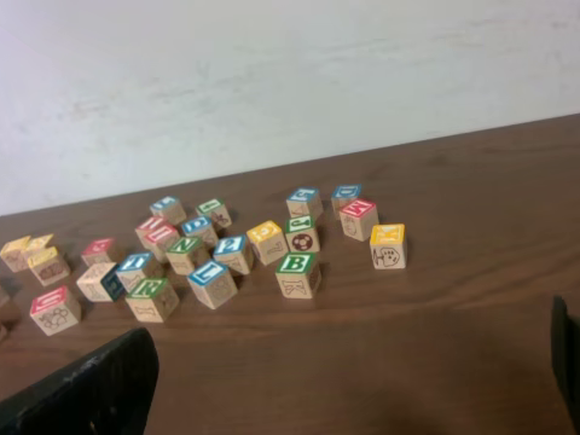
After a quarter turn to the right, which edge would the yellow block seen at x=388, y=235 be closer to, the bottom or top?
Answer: bottom
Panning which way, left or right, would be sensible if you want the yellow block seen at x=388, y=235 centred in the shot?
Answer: right
